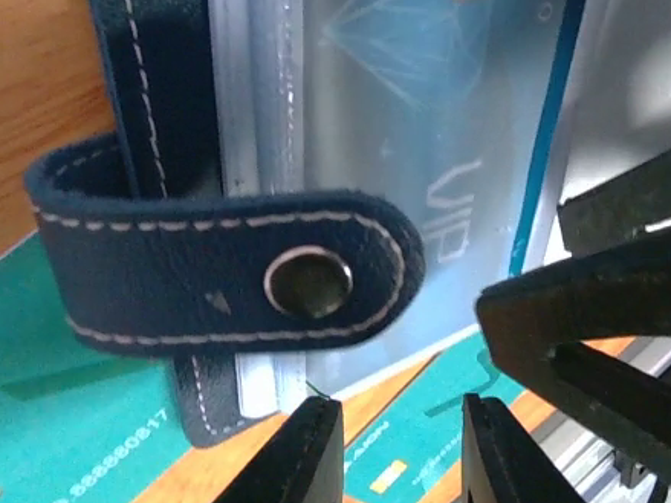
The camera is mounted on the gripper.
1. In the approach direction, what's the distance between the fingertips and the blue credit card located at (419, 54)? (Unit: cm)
1.5 centimeters.
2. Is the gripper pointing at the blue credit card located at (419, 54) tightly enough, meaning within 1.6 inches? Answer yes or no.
No.
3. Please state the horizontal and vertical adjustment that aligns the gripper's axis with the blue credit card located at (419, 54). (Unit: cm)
Right: 0.2 centimeters, then up: 5.6 centimeters.
